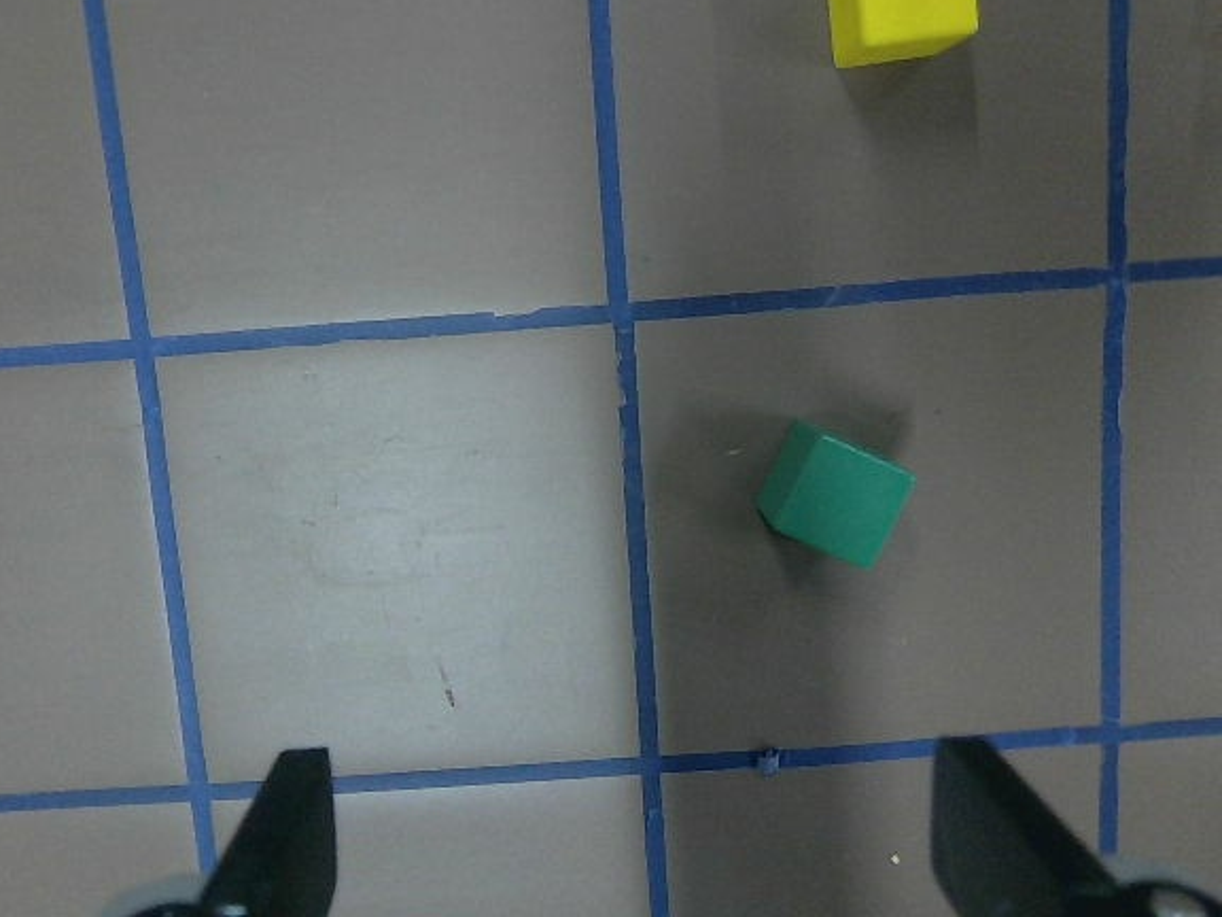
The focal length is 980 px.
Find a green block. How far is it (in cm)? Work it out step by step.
Pixel: (832, 493)
Edge pixels: (775, 468), (893, 525)
Apparent size = √((893 - 775)² + (525 - 468)²) = 131 px
True size ≈ 5.9 cm
Depth = focal length × true size / apparent size = 980 × 5.9 / 131 = 44.1 cm
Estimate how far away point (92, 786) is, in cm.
53.0
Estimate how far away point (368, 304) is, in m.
0.489
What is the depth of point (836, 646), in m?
0.511
